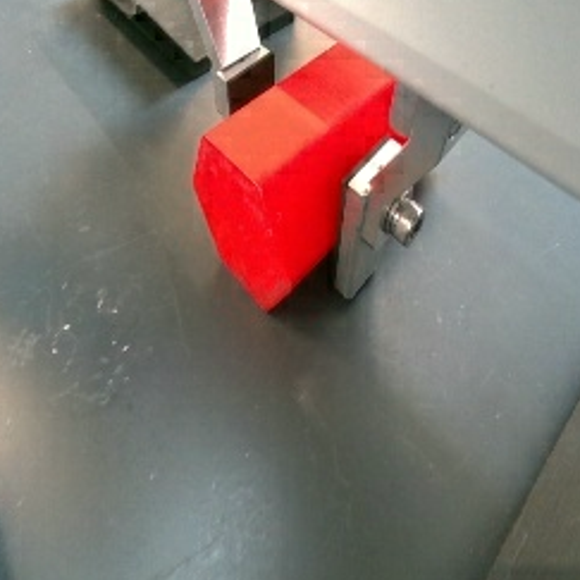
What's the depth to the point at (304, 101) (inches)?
5.0 inches
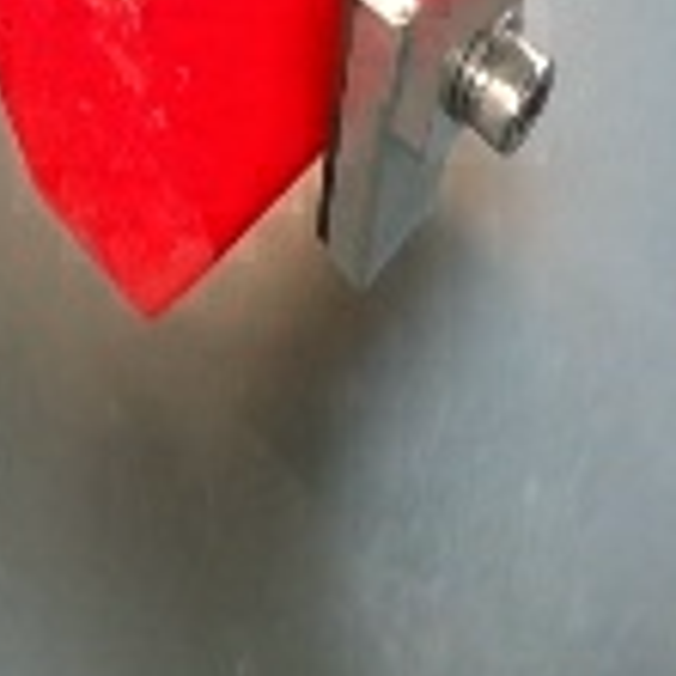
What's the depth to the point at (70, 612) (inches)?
6.0 inches
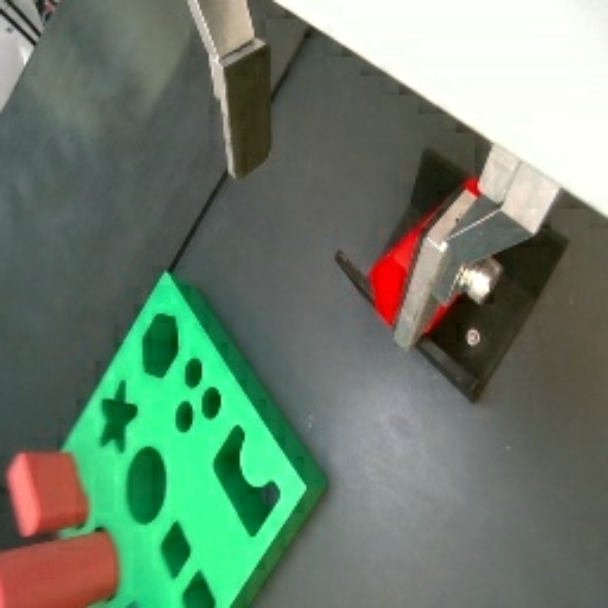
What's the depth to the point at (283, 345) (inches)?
14.8 inches
